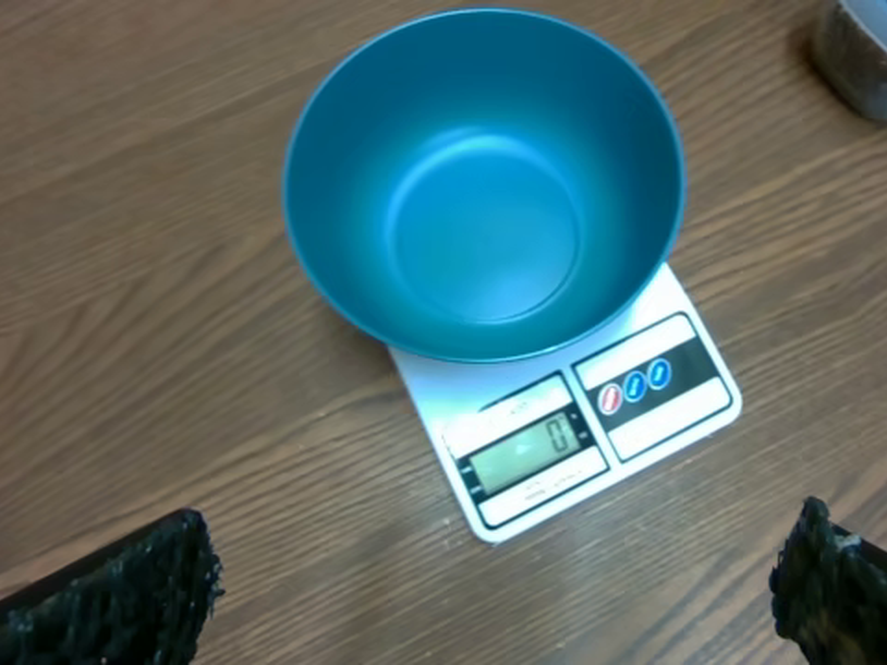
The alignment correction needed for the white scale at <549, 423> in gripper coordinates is 2.1 centimeters to the right and 10.1 centimeters down.
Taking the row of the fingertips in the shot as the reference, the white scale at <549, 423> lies above it.
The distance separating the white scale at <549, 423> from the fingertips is 20.8 centimeters.
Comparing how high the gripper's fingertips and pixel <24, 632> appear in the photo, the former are higher.
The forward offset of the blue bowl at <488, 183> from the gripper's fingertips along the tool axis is 25.2 centimeters.
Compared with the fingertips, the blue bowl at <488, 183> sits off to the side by 1.0 centimeters to the left.
